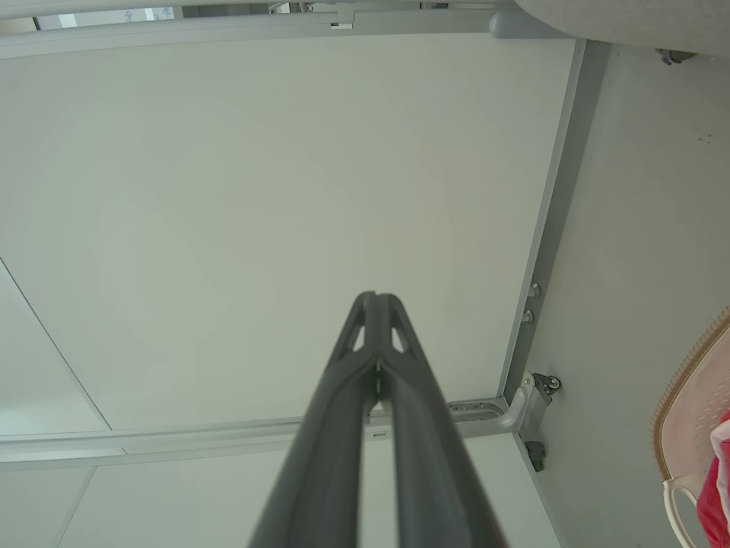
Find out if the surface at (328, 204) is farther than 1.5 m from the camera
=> No
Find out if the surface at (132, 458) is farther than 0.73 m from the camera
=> Yes
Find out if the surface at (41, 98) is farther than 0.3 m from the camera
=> Yes
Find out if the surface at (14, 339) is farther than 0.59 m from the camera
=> Yes
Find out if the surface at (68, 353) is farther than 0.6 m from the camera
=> Yes
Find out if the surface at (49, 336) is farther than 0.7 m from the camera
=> Yes
